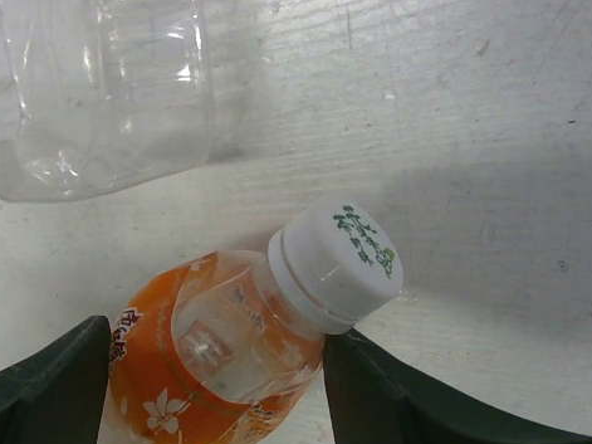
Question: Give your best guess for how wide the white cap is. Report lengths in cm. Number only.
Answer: 3

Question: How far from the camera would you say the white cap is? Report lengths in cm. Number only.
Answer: 11

